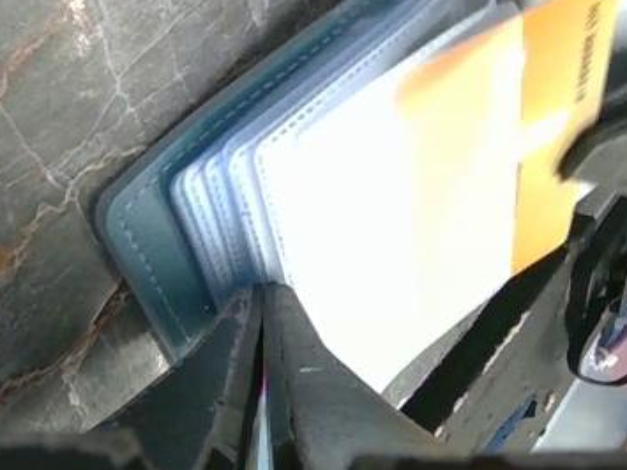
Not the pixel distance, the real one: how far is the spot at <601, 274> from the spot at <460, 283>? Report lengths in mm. 230
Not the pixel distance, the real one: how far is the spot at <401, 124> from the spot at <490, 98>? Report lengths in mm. 23
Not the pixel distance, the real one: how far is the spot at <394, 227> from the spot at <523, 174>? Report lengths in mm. 38
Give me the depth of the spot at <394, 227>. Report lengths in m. 0.161
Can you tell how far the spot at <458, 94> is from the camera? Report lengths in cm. 15.0
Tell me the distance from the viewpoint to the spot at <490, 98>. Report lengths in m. 0.156
